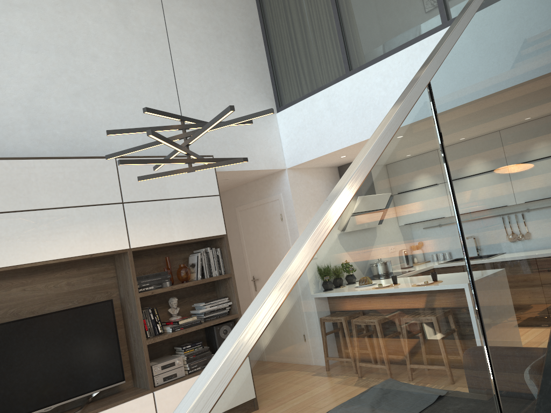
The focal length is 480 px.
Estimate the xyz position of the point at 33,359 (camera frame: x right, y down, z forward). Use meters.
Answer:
(-1.79, 1.14, 3.54)

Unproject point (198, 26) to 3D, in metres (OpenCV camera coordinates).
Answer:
(-0.87, -2.03, 5.36)

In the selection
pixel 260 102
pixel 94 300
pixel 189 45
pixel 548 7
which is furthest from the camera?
pixel 260 102

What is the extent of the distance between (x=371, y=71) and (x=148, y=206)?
8.43 ft

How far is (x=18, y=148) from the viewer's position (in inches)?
153

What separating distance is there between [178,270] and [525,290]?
3.63 meters

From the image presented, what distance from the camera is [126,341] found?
4148 mm

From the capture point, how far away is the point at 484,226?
102cm

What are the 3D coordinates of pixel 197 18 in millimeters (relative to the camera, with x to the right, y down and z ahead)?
(-881, -2122, 5369)

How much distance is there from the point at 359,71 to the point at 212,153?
177 cm

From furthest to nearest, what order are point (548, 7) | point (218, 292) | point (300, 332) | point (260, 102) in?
point (260, 102) → point (218, 292) → point (548, 7) → point (300, 332)

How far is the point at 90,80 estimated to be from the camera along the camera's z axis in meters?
4.40

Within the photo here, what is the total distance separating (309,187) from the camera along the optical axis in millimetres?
6042

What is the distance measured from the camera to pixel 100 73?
4.48m

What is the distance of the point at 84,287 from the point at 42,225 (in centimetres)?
71

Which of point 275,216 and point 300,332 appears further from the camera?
point 275,216

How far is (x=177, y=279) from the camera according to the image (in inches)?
181

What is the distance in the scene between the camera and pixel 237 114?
18.0 feet

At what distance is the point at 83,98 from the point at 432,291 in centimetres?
418

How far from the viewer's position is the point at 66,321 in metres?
3.74

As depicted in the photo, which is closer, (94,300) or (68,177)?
(68,177)

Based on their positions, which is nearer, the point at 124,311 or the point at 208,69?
the point at 124,311

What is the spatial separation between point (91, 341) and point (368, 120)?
3303mm
